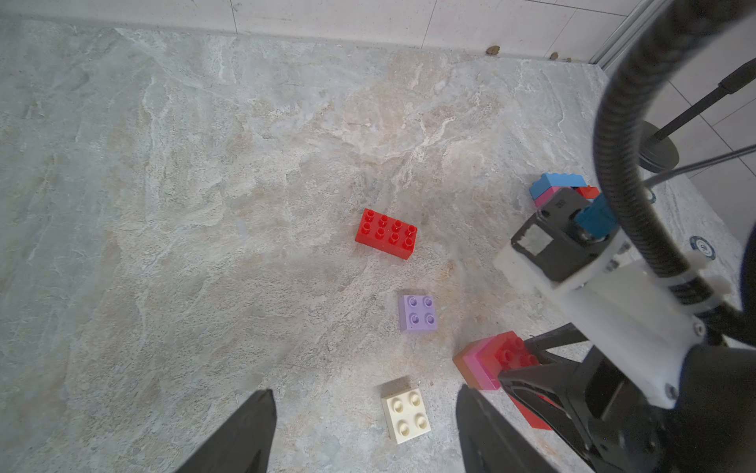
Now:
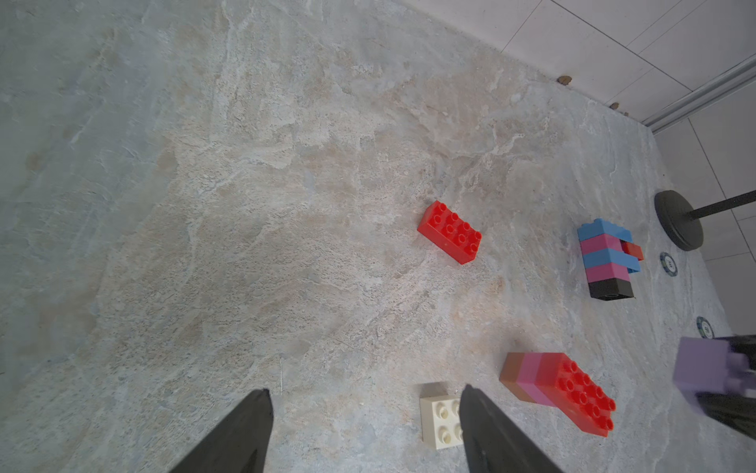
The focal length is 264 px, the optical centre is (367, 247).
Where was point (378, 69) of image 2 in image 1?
[295, 107]
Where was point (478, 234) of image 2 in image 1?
[413, 228]
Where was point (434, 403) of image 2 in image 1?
[388, 400]
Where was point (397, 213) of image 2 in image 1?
[332, 231]
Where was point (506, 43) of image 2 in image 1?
[422, 39]
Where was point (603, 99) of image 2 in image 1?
[540, 54]
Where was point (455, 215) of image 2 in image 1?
[385, 217]
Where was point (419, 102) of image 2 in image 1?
[340, 123]
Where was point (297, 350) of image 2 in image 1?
[251, 384]
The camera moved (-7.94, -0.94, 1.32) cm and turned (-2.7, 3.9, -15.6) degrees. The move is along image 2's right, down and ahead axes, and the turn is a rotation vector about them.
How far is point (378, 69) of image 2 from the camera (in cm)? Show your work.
Match in image 1: (295, 107)
Lens distortion: small, but non-square pixels can throw off triangulation
Estimated depth ≈ 31.9 cm
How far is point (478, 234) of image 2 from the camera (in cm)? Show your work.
Match in image 1: (413, 228)
Lens distortion: small
Without the rotation = (413, 228) rotated by (2.7, -3.9, 15.6) degrees = (400, 226)
Disparity in x = 400 − 478 = -78 px
Pixels from centre = 400 − 367 = 33 px
Depth = (focal length × move right − pixels from centre × move ahead) / disparity = (264 × (-7.94) − 33 × 1.32) / (-78) = (-2096.16 − 43.56) / (-78) = -2139.72 / (-78) = 27.4 cm
